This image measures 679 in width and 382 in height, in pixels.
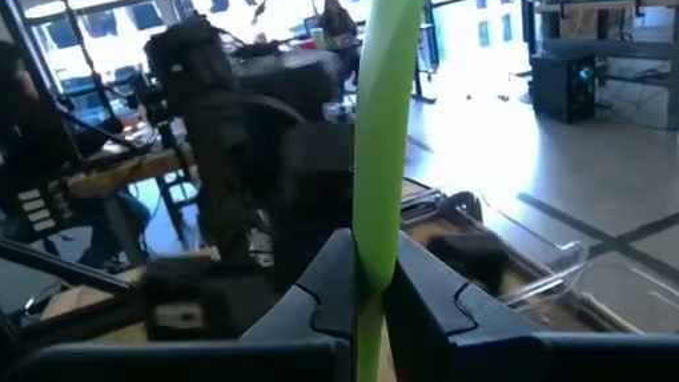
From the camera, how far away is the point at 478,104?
13.933 feet

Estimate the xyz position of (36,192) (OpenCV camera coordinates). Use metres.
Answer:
(-1.125, 0.005, 1.591)

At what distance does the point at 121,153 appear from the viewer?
1638 millimetres

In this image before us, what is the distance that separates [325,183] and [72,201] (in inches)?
68.13

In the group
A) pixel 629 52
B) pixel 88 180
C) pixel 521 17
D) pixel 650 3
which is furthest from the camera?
pixel 521 17

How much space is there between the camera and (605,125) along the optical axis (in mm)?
3207

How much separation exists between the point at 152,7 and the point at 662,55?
425.0 centimetres

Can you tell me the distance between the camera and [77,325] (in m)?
0.680

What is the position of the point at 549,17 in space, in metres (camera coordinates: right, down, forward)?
(1.744, -1.438, 3.544)

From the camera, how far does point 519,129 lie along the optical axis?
350.2 cm

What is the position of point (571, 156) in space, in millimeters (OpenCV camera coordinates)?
(1549, -232, 2873)

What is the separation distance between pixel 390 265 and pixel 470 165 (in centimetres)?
312.7

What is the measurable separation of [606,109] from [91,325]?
148.10 inches

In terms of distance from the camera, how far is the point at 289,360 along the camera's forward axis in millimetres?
35

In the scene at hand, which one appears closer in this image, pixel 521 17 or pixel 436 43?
pixel 521 17

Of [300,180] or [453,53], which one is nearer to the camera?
[300,180]

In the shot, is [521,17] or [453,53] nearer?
[521,17]

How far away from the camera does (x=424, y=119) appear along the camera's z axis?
166.28 inches

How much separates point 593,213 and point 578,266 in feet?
6.671

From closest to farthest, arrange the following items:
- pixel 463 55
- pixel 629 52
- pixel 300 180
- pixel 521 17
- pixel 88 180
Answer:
1. pixel 300 180
2. pixel 88 180
3. pixel 629 52
4. pixel 521 17
5. pixel 463 55

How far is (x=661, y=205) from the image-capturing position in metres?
2.185

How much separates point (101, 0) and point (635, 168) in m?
4.538

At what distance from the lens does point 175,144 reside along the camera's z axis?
63.23 inches
